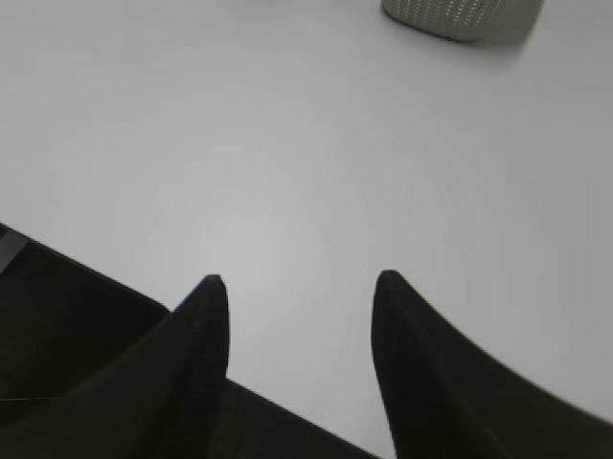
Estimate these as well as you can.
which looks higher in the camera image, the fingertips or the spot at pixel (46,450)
the fingertips
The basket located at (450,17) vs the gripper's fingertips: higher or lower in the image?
higher
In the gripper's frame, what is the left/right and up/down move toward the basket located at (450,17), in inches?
6.0 inches to the right; 2.2 inches up
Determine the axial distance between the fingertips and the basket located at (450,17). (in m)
0.399 meters
